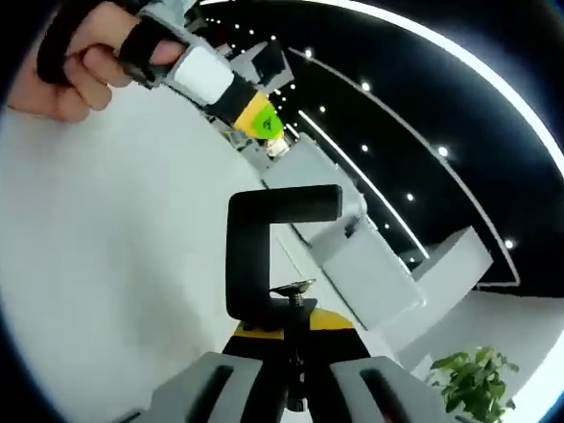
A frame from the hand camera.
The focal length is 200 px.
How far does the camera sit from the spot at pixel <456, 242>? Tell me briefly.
204.6cm from the camera.
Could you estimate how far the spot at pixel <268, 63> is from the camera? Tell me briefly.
The depth is 158.6cm.
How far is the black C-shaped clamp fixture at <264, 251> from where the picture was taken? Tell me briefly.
Roughly 11.2cm from the viewpoint.
